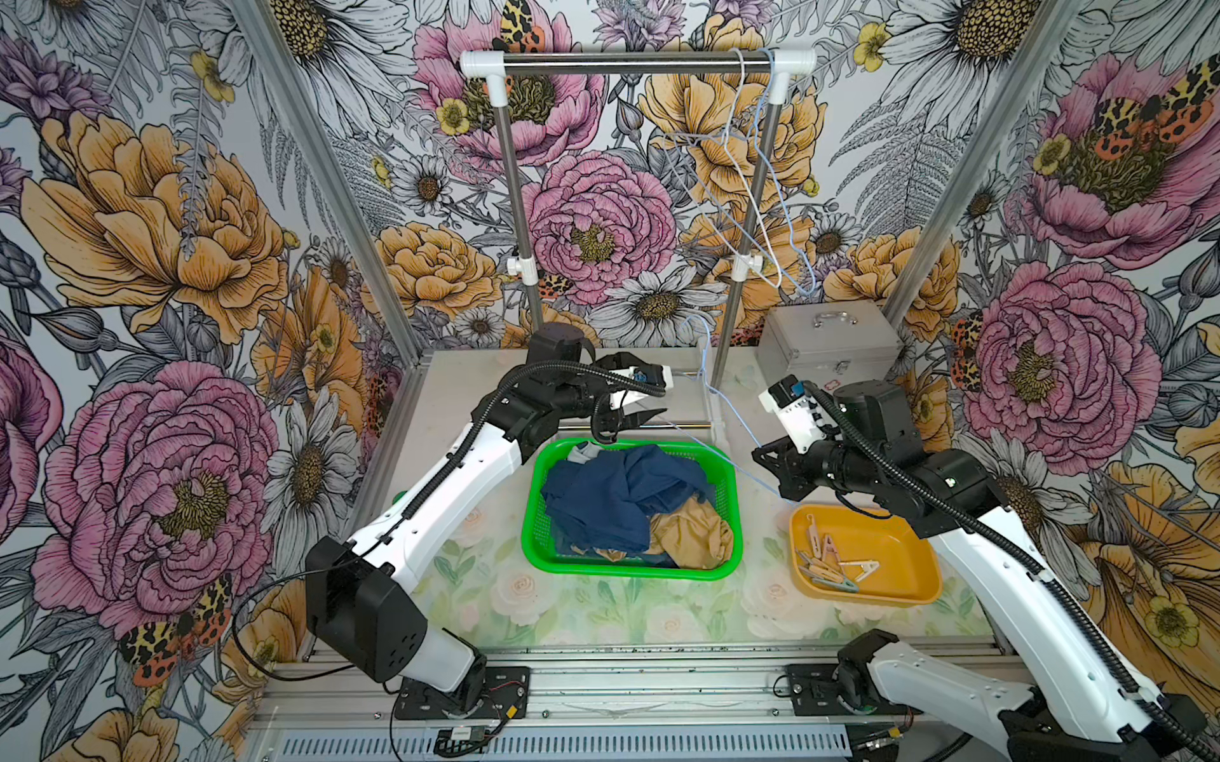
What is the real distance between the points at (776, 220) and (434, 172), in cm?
68.7
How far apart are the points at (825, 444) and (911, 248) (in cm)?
72.0
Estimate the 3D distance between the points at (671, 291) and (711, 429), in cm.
34.1
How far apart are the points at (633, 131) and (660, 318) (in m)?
0.443
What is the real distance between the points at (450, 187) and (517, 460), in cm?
66.6
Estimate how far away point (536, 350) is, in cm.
56.9
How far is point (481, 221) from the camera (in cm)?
99.9
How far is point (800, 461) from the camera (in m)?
0.597
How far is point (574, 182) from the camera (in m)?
0.942
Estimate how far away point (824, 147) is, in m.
0.892
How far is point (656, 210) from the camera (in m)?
0.983
